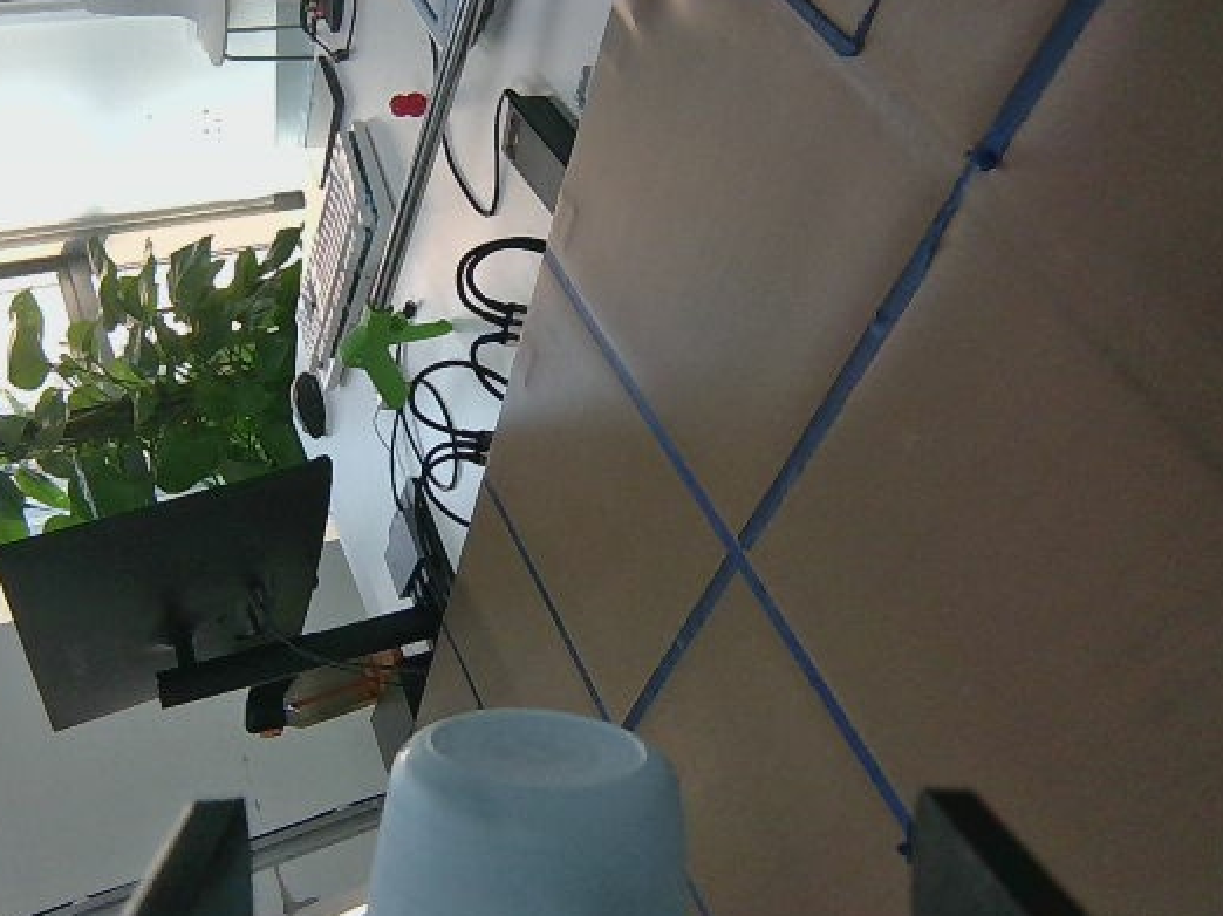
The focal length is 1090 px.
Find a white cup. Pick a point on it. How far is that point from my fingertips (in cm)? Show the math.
Where the fingertips would meet: at (574, 816), depth ≈ 16.0 cm
White cup: at (528, 851), depth ≈ 19.7 cm
Forward = object depth - fingertip depth = 19.7 - 16.0 = 3.7 cm
Right of the fingertips ≈ -0.6 cm
Down from the fingertips ≈ 2.0 cm
Distance = sqrt(forward^2 + right^2 + down^2) = sqrt(3.7^2 + (-0.6)^2 + 2.0^2) = 4.2 cm
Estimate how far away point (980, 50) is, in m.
0.370
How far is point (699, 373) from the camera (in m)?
0.566
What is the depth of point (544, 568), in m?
0.803
